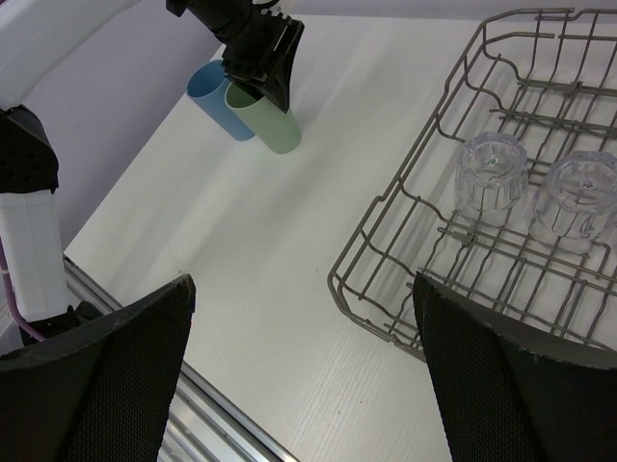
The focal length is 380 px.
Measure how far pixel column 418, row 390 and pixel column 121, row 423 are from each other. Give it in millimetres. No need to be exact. ~382 mm.
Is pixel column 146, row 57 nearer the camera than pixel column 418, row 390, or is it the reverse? Pixel column 418, row 390.
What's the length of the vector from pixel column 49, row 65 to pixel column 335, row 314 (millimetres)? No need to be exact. ~405 mm.
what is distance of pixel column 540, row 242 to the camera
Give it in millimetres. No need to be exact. ~421 mm.
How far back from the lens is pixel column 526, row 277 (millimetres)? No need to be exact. ~414 mm.
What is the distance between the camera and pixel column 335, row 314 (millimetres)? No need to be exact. ~486 mm.
